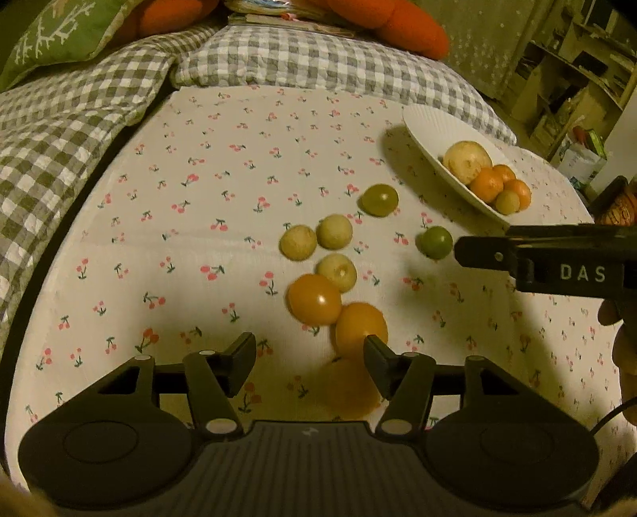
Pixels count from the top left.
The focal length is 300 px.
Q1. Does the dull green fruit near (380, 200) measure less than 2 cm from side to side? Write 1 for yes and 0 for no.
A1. 0

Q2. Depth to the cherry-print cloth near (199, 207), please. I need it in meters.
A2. roughly 0.23 m

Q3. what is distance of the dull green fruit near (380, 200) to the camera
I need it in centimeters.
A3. roughly 24 cm

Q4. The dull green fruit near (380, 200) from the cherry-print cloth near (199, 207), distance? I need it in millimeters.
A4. roughly 152 mm

